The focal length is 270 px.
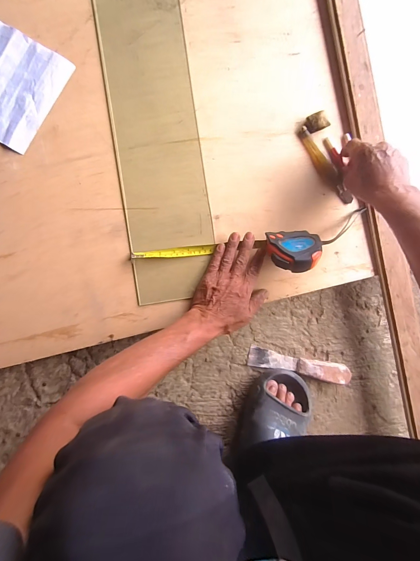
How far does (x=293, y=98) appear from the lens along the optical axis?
47.9cm

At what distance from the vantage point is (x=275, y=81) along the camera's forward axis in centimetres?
47.6

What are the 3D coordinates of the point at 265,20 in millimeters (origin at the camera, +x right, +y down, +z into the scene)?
(101, -473, 470)

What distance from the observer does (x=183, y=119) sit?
46.1 cm

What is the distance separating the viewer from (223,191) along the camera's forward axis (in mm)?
483

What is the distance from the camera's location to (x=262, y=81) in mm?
477

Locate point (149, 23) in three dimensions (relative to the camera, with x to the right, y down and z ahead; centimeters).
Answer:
(-10.6, -44.7, 44.3)

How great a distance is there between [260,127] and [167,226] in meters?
0.248

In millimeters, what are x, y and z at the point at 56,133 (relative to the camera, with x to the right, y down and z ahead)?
(-261, -250, 441)

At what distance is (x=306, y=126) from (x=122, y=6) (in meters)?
0.381

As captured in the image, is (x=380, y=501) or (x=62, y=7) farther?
(x=62, y=7)

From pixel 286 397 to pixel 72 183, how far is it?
547mm

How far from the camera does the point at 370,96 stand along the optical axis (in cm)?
47.8

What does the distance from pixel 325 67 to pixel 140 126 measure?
1.173 ft

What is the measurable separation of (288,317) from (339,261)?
0.479 ft

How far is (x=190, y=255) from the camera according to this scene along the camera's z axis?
1.566 ft

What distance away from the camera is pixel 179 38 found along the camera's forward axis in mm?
451

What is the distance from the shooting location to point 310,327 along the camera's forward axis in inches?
22.39

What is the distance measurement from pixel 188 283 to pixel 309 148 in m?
0.331

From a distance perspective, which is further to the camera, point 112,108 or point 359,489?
point 112,108

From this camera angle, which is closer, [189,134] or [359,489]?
[359,489]
